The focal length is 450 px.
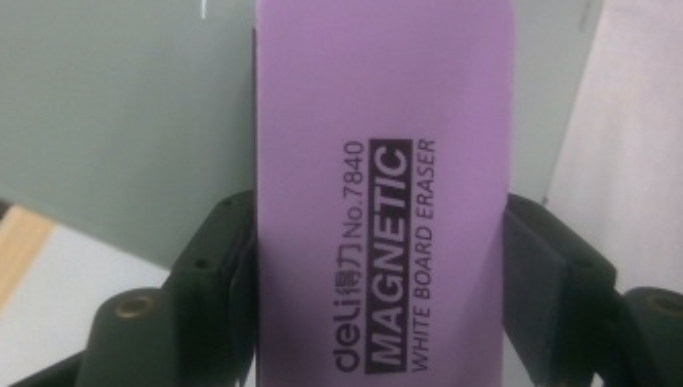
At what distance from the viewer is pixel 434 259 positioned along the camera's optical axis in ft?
0.265

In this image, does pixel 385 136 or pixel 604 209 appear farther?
pixel 604 209

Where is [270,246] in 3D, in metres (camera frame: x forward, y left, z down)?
(0.078, 0.012, 0.009)

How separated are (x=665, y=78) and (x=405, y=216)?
0.662 feet

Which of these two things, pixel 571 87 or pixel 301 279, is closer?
pixel 301 279

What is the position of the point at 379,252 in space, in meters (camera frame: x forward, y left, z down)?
(0.079, -0.007, 0.011)

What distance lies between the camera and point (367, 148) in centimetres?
7.9

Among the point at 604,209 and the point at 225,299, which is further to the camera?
the point at 604,209

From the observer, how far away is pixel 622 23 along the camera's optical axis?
23.2cm

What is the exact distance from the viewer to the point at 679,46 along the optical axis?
21.6 cm

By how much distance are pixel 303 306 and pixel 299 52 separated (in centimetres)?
4.5

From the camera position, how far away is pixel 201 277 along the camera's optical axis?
0.066 m

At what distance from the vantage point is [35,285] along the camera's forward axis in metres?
0.294

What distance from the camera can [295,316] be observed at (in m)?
0.078

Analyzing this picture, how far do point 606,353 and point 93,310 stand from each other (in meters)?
0.285

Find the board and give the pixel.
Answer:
(82, 105)

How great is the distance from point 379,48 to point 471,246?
0.130 feet

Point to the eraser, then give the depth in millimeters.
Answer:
(385, 228), 79 millimeters

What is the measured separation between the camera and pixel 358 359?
0.257ft
